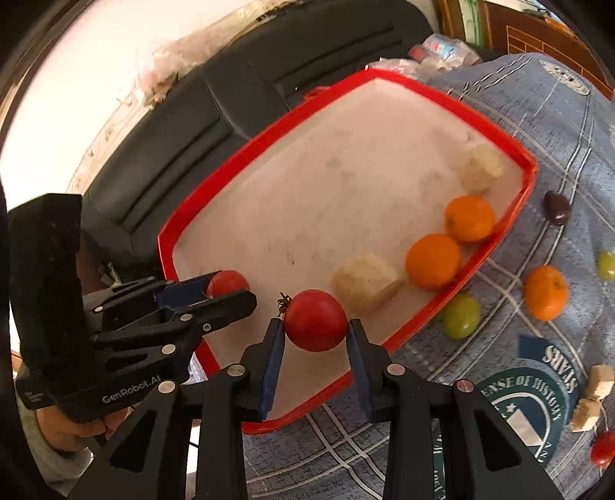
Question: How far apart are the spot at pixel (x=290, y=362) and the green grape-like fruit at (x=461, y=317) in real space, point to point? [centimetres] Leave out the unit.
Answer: 11

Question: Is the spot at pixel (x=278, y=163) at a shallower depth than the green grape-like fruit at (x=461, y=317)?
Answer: no

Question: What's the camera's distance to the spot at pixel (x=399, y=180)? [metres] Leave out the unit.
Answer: 0.17

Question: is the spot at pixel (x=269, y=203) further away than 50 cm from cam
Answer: no

